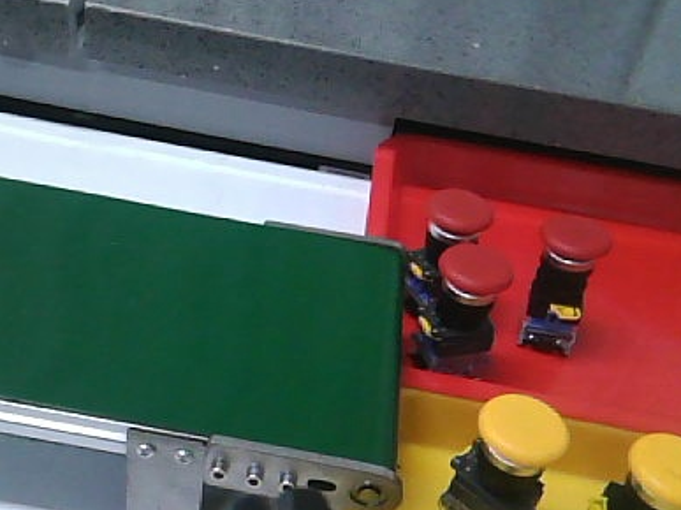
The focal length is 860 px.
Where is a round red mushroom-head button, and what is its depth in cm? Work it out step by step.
Position in the image: (583, 240)
Endpoints: (543, 233), (611, 244)
Apparent span = √((611 − 543)² + (244 − 233)²) = 69 px
Real span ≈ 3.6 cm
Depth = focal length × real span ÷ apparent span = 860 × 3.6 ÷ 69 = 44.9 cm
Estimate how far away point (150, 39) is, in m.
0.581
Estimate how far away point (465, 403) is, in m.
0.436
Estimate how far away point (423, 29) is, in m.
0.608
